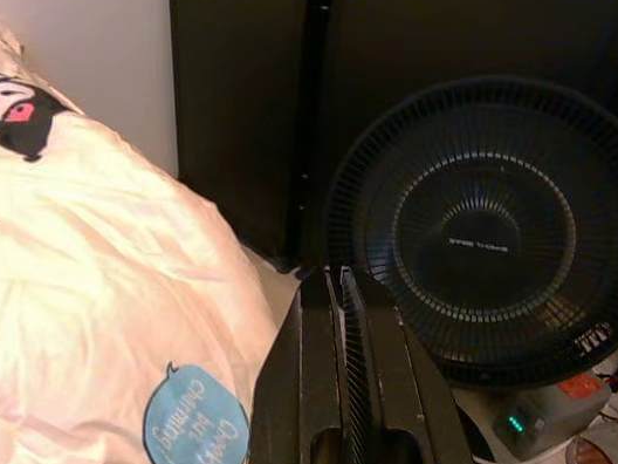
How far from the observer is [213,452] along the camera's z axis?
32.6 centimetres

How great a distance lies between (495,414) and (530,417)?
7.8cm

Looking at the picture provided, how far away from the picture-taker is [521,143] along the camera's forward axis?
1.637 feet

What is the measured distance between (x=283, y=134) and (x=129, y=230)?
59.3 centimetres

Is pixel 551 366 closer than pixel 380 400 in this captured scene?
No

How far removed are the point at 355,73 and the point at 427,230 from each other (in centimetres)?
39.1

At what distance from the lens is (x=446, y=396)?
74 mm

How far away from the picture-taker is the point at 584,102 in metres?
0.459

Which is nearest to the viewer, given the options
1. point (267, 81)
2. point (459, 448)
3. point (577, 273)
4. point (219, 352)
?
point (459, 448)

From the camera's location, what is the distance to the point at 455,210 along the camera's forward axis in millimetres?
533

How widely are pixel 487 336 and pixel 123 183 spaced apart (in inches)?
16.94

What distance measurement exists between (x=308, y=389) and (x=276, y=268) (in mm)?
1078

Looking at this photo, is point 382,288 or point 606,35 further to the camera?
point 606,35

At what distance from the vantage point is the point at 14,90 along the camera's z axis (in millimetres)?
558

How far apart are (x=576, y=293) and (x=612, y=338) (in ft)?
0.179

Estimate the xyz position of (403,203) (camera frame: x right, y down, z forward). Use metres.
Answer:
(0.108, -0.033, 0.545)

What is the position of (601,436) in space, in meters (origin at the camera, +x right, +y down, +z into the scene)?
(0.505, 0.353, 0.844)

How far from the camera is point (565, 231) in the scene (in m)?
0.509

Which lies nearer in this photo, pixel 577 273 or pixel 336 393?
pixel 336 393

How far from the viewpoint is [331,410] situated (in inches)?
2.70

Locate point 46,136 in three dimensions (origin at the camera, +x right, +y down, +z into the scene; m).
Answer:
(-0.277, -0.101, 0.487)

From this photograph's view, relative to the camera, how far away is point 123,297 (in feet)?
1.121

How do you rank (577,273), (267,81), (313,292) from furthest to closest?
1. (267,81)
2. (577,273)
3. (313,292)
